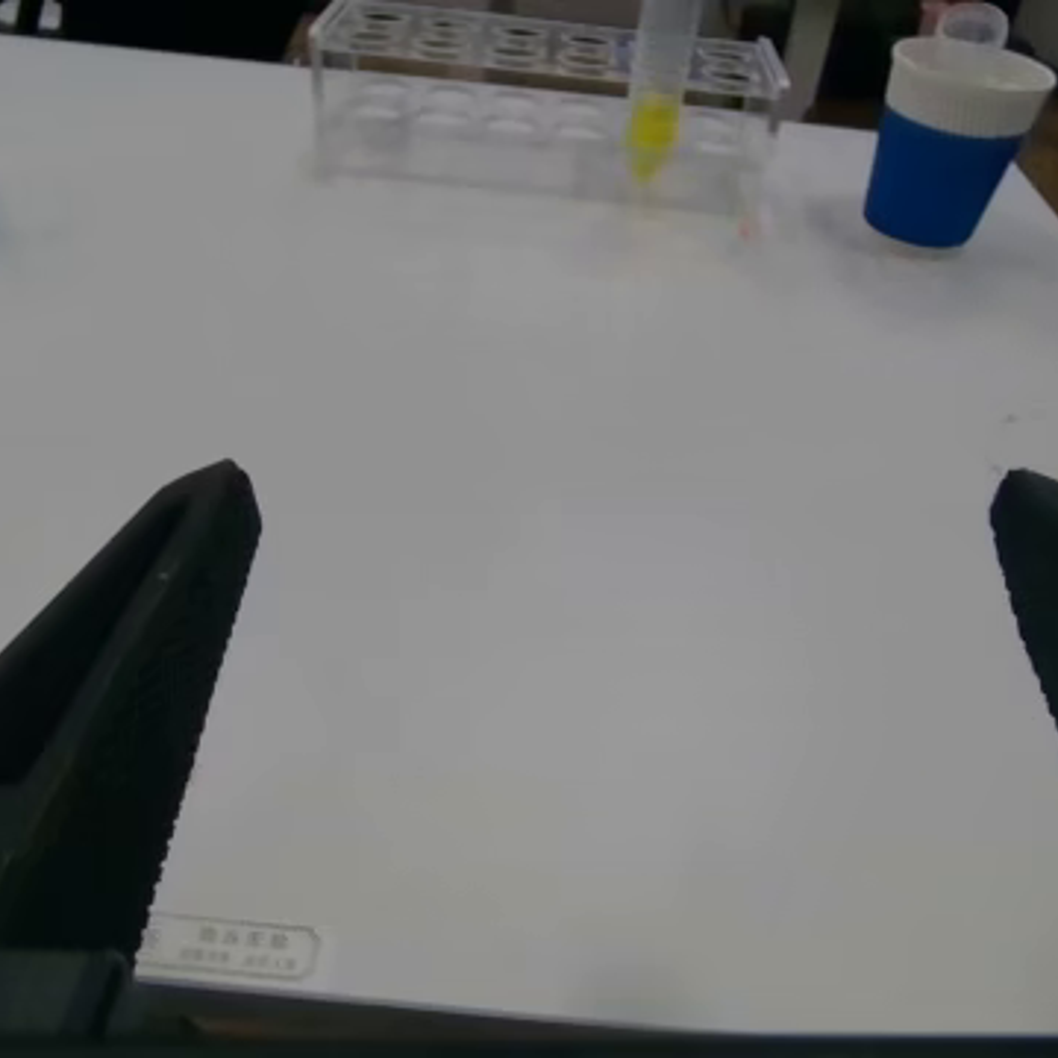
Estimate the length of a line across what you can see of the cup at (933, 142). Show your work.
True size: about 6.3 cm
Endpoints: (881, 132), (1011, 157)
Size in pixels = sqrt((1011 - 881)^2 + (157 - 132)^2) = 132 px
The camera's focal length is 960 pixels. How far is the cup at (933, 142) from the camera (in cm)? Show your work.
Distance = focal length * true size / size in pixels = 960 * 6.3 / 132 = 45.8 cm
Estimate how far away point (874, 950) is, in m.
0.228
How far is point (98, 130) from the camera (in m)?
0.532
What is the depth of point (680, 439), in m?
0.370
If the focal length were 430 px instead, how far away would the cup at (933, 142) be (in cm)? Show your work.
Distance = focal length * true size / size in pixels = 430 * 6.3 / 132 = 20.5 cm
